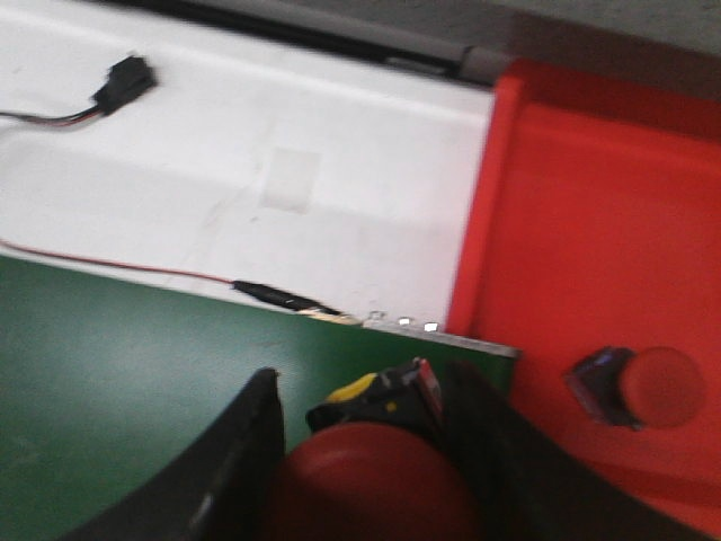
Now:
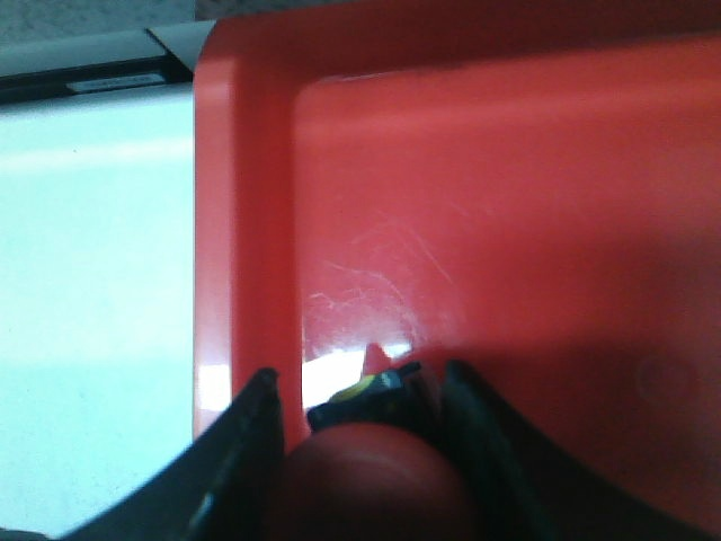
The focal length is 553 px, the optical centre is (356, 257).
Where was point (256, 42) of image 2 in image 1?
[534, 77]
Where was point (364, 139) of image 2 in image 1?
[556, 144]
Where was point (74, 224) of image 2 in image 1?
[377, 139]
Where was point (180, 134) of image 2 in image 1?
[452, 108]
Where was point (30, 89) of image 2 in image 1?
[362, 51]
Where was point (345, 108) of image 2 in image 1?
[550, 124]
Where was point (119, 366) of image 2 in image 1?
[391, 225]
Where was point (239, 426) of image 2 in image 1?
on the gripper
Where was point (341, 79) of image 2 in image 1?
[553, 108]
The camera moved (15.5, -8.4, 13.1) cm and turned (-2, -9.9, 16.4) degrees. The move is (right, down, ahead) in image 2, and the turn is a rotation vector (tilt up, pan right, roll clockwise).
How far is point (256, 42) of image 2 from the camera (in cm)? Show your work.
Match in image 1: (534, 77)
Lens distortion: small
With the camera's turn undone = (534, 77) rotated by (2, 9.9, -16.4) degrees = (581, -18)
Disparity in x = 581 - 256 = 325 px
Pixels from centre = 581 - 356 = 225 px
Depth = (focal length * move right - pixels from centre * move ahead) / disparity = (553 * 15.5 - 225 * 13.1) / 325 = (8571.5 - 2947.5) / 325 = 5624 / 325 = 17.3 cm
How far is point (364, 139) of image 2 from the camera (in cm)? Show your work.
Match in image 1: (556, 144)
Lens distortion: small
With the camera's turn undone = (556, 144) rotated by (2, 9.9, -16.4) degrees = (626, 43)
Disparity in x = 626 - 364 = 262 px
Pixels from centre = 626 - 356 = 270 px
Depth = (focal length * move right - pixels from centre * move ahead) / disparity = (553 * 15.5 - 270 * 13.1) / 262 = (8571.5 - 3537) / 262 = 5034.5 / 262 = 19.2 cm
